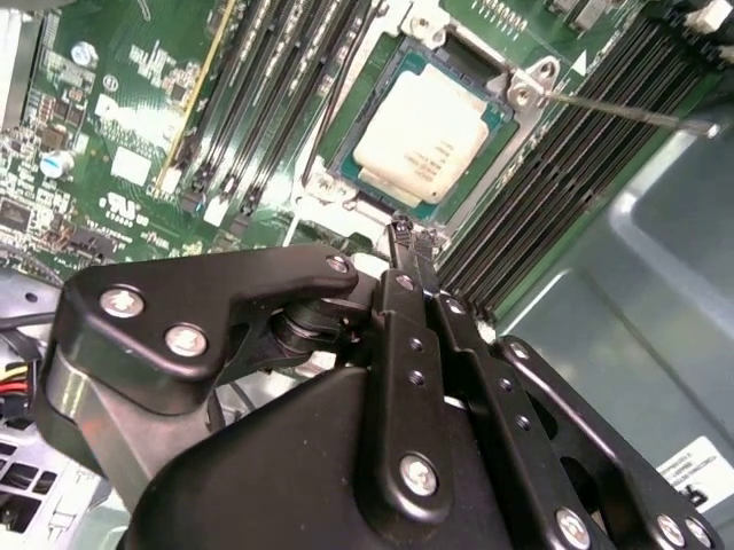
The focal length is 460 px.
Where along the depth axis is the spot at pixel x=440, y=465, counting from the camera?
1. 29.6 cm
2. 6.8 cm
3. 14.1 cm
2
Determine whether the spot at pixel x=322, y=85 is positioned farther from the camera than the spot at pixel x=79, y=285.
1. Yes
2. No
1
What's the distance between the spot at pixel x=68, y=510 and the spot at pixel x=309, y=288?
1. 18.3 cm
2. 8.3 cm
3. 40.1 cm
1
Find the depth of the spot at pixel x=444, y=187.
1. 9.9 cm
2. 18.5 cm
2
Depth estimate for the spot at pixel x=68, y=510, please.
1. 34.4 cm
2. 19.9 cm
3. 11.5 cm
2
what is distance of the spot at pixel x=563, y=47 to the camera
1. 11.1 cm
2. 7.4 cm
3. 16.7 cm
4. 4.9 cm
3
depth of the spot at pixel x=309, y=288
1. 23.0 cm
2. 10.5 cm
2
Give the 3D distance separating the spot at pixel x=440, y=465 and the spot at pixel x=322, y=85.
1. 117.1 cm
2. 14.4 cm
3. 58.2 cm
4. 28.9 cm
2
